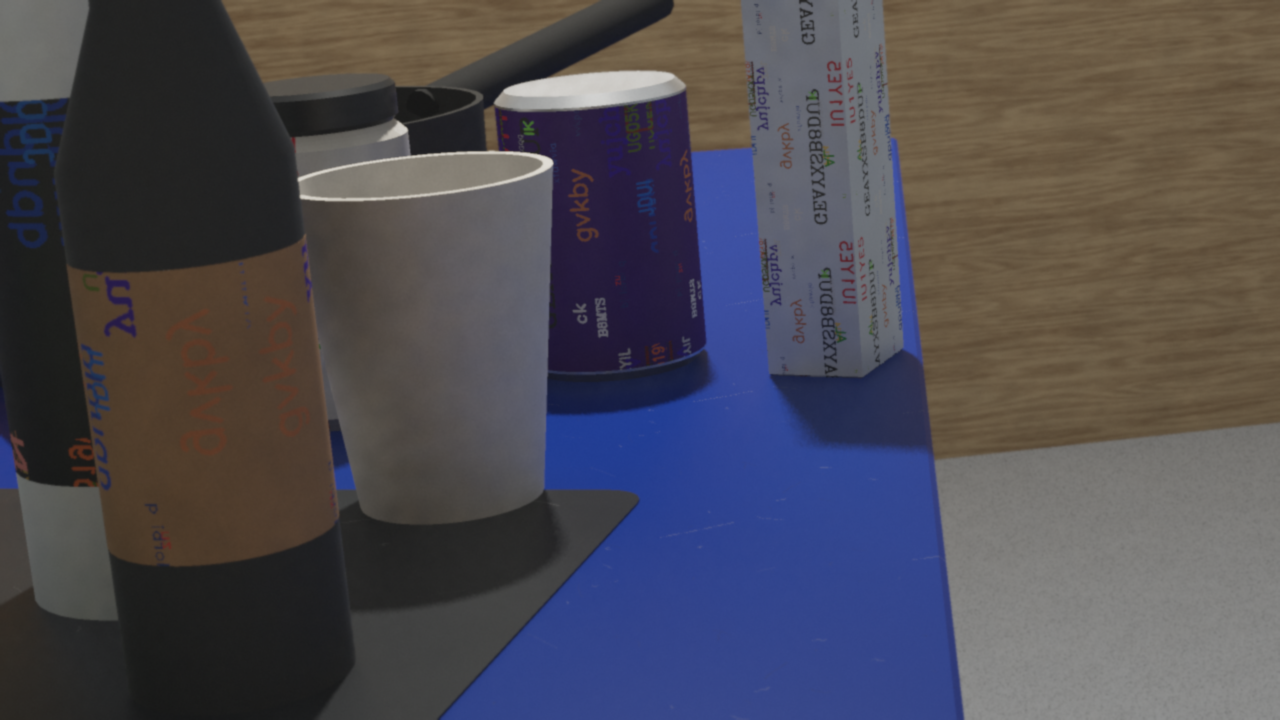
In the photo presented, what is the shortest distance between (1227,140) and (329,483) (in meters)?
3.010

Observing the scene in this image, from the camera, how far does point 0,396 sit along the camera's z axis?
3.209 feet

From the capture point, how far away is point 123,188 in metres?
0.575

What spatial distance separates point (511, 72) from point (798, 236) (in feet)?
0.910

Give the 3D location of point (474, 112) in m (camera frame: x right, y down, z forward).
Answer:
(-0.070, -0.104, 1.009)

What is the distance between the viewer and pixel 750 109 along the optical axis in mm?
877

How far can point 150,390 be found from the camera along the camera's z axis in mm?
587

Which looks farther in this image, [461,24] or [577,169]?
[461,24]

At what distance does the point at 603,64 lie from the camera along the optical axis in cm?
335.5

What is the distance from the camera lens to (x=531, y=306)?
29.35 inches

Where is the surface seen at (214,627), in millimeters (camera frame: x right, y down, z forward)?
(-107, 67, 601)

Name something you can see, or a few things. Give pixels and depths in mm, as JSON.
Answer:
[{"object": "can", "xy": [614, 220], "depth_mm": 896}]

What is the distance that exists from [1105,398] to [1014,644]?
84.5cm

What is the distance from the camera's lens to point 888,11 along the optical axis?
11.070 ft

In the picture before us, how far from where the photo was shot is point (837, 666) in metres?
0.604

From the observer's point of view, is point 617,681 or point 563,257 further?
point 563,257

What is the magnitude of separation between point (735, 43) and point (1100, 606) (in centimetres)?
98.3

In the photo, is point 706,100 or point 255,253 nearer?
point 255,253
